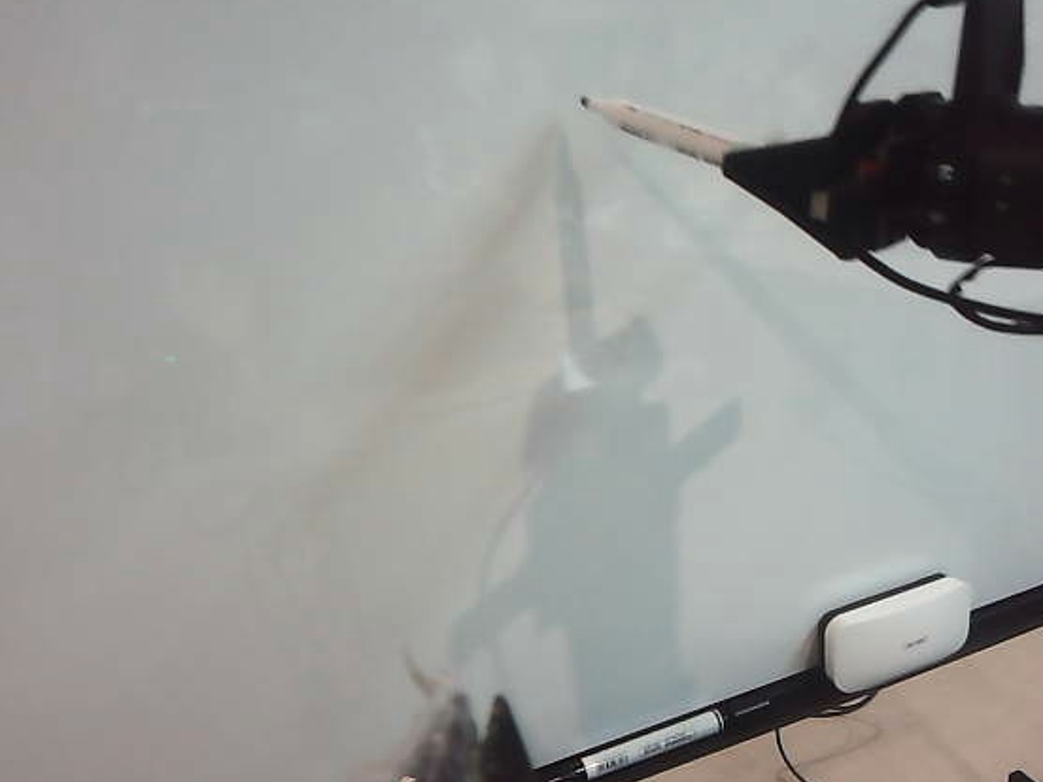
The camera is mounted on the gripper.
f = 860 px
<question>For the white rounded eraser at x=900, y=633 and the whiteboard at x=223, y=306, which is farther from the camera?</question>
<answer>The white rounded eraser.</answer>
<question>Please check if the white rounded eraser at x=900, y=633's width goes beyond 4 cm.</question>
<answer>Yes.</answer>
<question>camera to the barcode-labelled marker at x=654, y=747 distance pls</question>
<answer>Approximately 60.4 cm.</answer>
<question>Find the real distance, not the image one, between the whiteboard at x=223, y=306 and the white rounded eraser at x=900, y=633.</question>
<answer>Approximately 52.6 cm.</answer>
